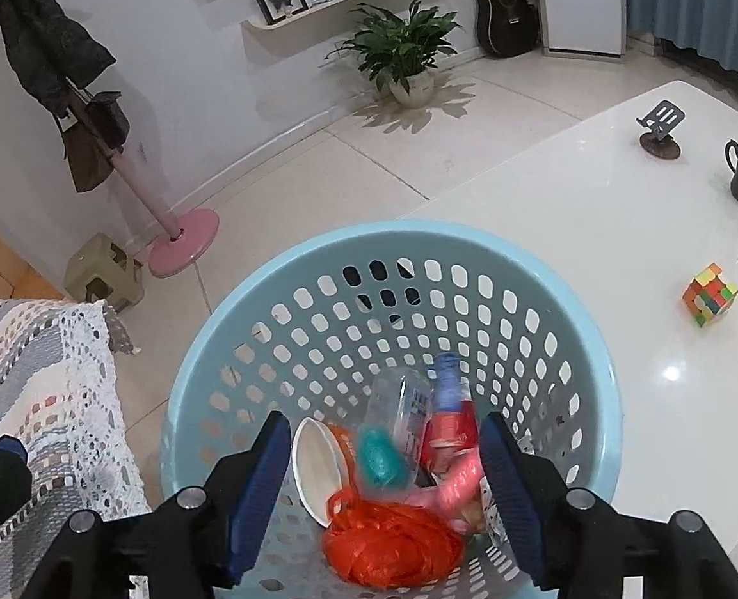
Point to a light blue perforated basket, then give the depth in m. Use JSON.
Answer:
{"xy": [600, 372], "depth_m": 0.169}

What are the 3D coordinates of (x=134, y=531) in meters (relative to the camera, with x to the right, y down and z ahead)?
(-0.053, 0.050, 0.065)

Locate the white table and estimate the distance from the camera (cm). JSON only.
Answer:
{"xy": [645, 244], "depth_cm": 48.6}

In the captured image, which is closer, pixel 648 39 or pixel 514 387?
pixel 514 387

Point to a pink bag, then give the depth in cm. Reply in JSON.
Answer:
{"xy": [453, 486], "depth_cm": 26.8}

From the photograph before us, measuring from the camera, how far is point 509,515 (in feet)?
0.27

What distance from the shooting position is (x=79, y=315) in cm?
21.8

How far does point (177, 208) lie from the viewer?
1.65m

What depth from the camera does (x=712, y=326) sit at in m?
0.38

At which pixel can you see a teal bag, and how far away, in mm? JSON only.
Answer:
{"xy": [380, 459], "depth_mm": 281}

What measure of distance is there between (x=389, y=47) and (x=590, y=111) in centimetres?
87.8

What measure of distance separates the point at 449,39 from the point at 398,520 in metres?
2.19

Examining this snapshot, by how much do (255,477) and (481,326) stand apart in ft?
0.79

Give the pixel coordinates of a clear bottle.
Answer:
[404,400]

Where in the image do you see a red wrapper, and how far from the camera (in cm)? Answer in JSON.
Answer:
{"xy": [446, 431], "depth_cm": 28.7}

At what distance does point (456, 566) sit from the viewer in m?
0.25

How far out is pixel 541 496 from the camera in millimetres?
74

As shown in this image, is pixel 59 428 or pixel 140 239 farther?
pixel 140 239

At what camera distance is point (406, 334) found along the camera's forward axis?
0.35 m

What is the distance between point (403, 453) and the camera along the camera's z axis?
0.965ft

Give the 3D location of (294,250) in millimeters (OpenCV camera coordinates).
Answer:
(-55, -36, 287)

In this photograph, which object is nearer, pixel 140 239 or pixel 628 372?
pixel 628 372

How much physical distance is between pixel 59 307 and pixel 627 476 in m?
0.55
